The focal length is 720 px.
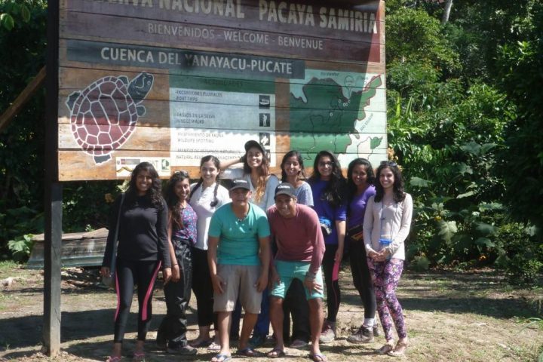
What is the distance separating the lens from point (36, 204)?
551 inches

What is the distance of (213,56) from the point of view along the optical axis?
6789mm

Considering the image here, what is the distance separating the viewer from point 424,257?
42.3 ft

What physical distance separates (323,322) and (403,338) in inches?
30.1

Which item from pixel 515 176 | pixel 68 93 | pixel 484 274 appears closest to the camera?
pixel 68 93

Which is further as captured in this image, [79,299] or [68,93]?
[79,299]

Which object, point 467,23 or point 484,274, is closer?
point 484,274

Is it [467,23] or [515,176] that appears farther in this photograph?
[467,23]

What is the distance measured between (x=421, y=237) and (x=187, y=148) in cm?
777

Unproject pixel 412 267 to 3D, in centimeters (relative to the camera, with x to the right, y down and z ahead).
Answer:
(252, 154, 1278)

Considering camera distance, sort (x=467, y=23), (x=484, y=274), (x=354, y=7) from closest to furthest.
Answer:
(x=354, y=7), (x=484, y=274), (x=467, y=23)

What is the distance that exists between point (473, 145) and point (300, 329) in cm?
877

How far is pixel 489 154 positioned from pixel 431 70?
729 cm

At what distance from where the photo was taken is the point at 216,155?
6.79 metres

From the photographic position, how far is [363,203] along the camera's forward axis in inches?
271

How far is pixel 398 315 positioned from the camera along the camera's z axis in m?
6.43

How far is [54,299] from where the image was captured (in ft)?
20.1

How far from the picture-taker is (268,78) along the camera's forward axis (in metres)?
7.09

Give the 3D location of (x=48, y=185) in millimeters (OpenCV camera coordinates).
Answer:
(-1905, 42, 6125)

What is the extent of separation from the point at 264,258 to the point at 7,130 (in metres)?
8.85

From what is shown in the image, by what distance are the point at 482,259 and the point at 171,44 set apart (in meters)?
8.68

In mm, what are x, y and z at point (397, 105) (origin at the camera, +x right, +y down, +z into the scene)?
(2882, -1712, 16344)

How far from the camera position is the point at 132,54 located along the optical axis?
6.35 m
